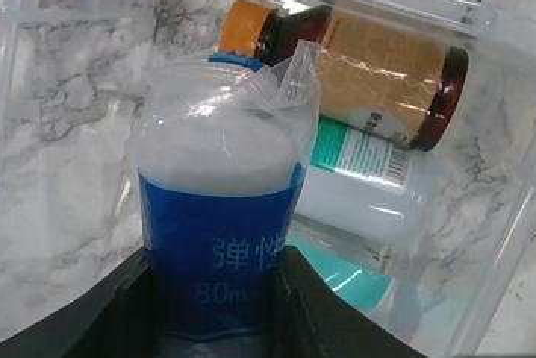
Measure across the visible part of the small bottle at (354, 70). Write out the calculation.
Actual size ≈ 9.8 cm
Edges: (223, 27), (456, 105)
Size in the image = sqrt((456 - 223)^2 + (105 - 27)^2) = 246 px
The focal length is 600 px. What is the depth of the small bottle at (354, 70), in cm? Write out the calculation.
Distance from the camera = focal length * actual size / size in the image = 600 * 9.8 / 246 = 23.9 cm
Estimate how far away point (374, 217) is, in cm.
24.8
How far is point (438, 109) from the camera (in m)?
0.229
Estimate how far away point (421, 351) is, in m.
0.308
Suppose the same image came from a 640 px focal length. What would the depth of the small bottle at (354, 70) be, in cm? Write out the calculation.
Distance from the camera = focal length * actual size / size in the image = 640 * 9.8 / 246 = 25.5 cm
